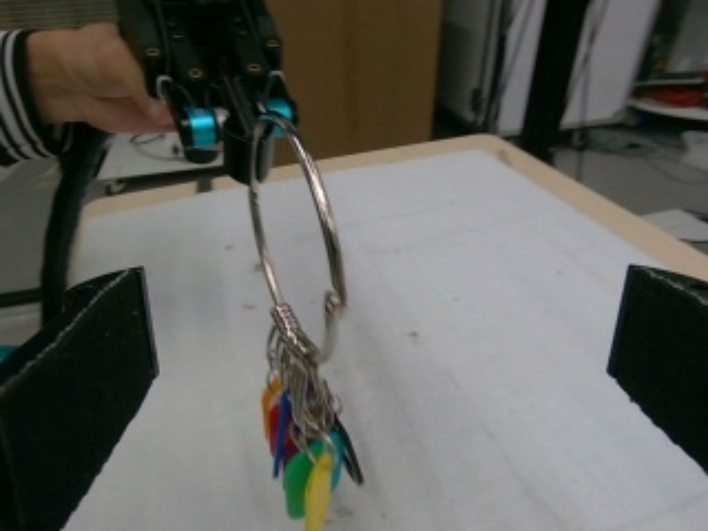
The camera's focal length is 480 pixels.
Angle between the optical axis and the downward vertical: 55°
